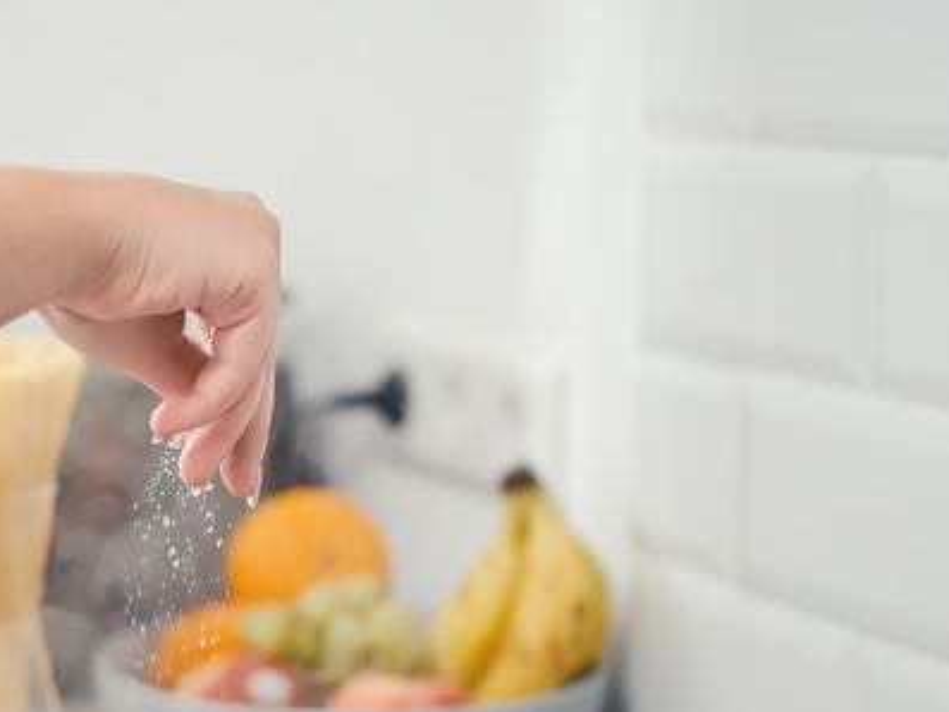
the banana bunch physical width (m)	0.10
the apple at column 254, row 682 camera range (m)	1.74
the orange at column 302, row 545 max extent (m)	0.09
the banana bunch camera range (m)	1.76
